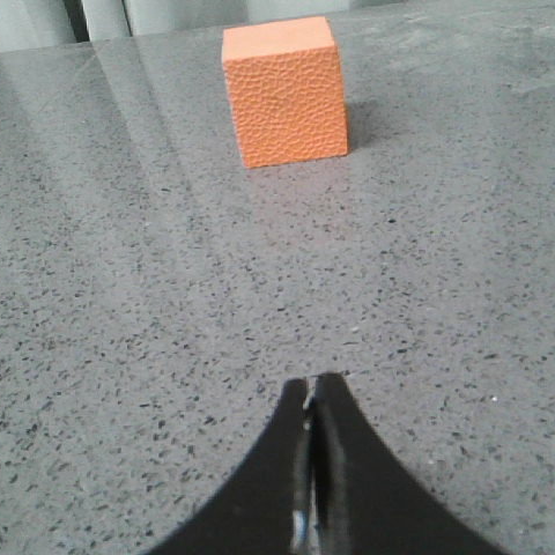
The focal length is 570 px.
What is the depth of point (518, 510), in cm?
14.5
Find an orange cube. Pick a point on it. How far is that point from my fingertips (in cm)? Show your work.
Where the fingertips would meet: pixel (326, 420), depth ≈ 11.7 cm
Orange cube: pixel (283, 88), depth ≈ 29.3 cm
Forward = object depth − fingertip depth = 29.3 − 11.7 = 17.6 cm
Right of the fingertips ≈ -1.7 cm
Down from the fingertips ≈ -12.2 cm
Total distance = √(forward² + right² + down²) = √(17.6² + (-1.7)² + (-12.2)²) = 21.5 cm
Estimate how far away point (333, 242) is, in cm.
25.0
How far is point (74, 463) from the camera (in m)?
0.171
